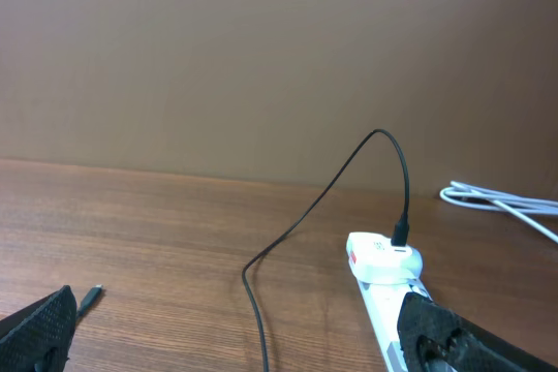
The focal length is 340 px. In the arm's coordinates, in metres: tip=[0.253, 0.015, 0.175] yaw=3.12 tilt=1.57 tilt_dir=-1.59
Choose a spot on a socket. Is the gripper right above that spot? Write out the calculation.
Socket: at (380, 309)
Going straight down, the gripper lands: below the image
Gap right in the image ≈ 0.145 m
Gap up in the image ≈ 0.169 m
Image right, in the arm's axes = (cos(yaw), sin(yaw)) = (cos(3.12), sin(3.12)) = (-1.000, 0.022)
Image up, in the arm's axes = (-sin(yaw), cos(yaw)) = (-0.022, -1.000)
Move = gap right × image right + gap up × image up = 0.145 × (-1.000, 0.022) + 0.169 × (-0.022, -1.000) = (-0.149, -0.166) m
Goal = tip + move = (0.253, 0.015) + (-0.149, -0.166) = (0.104, -0.151) m
Distance to move = √((-0.149)² + (-0.166)²) = 0.223 m
Lined up (within 0.02 m)? 0.223 ≥ 0.02, so no
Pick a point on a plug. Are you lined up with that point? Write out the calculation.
Plug: at (90, 296)
Going straight down, the gripper lands: below the image
Gap right in the image ≈ -0.142 m
Gap up in the image ≈ 0.189 m
Image right, in the arm's axes = (cos(yaw), sin(yaw)) = (cos(3.12), sin(3.12)) = (-1.000, 0.022)
Image up, in the arm's axes = (-sin(yaw), cos(yaw)) = (-0.022, -1.000)
Move = gap right × image right + gap up × image up = -0.142 × (-1.000, 0.022) + 0.189 × (-0.022, -1.000) = (0.138, -0.192) m
Goal = tip + move = (0.253, 0.015) + (0.138, -0.192) = (0.391, -0.177) m
Distance to move = √(0.138² + (-0.192)²) = 0.236 m
Lined up (within 0.02 m)? 0.236 ≥ 0.02, so no
